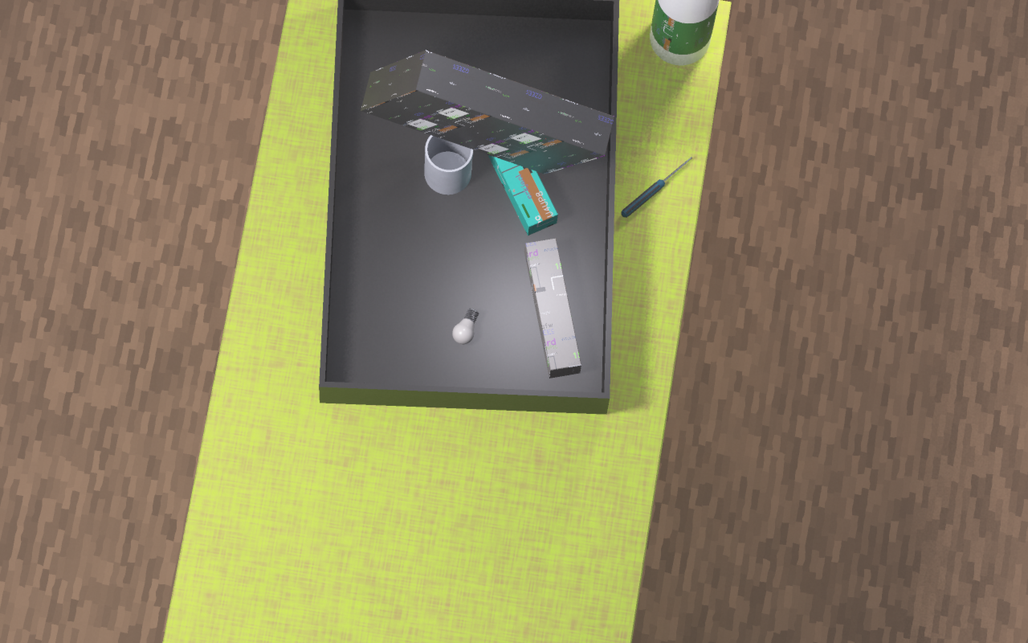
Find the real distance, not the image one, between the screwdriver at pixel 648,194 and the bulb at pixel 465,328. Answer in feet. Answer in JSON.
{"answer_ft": 1.1}
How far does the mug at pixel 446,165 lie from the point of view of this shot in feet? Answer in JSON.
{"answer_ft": 18.1}
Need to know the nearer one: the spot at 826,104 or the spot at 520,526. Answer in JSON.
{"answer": "spot at 520,526"}
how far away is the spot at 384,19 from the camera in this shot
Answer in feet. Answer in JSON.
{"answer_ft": 18.3}
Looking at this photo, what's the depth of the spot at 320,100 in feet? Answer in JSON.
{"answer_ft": 18.2}
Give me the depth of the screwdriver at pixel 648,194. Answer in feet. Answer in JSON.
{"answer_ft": 18.0}
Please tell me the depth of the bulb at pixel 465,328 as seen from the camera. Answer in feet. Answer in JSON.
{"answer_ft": 17.7}
